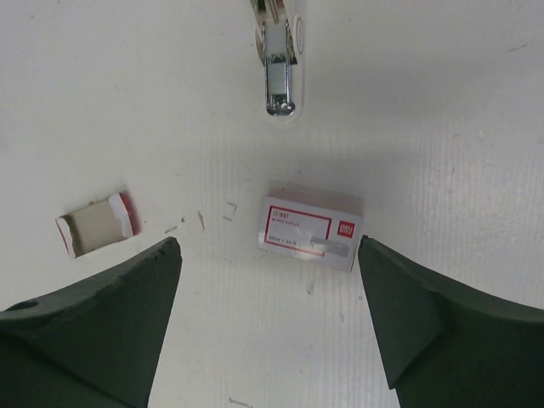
### the depth at the spot at [265, 224]?
About 0.228 m.

### Which is nearer in depth, the spot at [35, 291] or the spot at [324, 272]?
The spot at [324, 272], I think.

### Give me the direct distance from the spot at [53, 187] to the spot at [324, 272].
Somewhere around 0.250 m.

### Please determine whether the spot at [53, 187] is closer to the camera than the spot at [321, 347]. Return a boolean.
false

### Give me the range from the camera to the spot at [260, 125].
0.233 m from the camera.

### Could you estimate how far the spot at [287, 386] is from the camera?
Roughly 0.260 m from the viewpoint.

### How much is the distance from the spot at [265, 224] to the spot at [260, 125]?
0.070 m

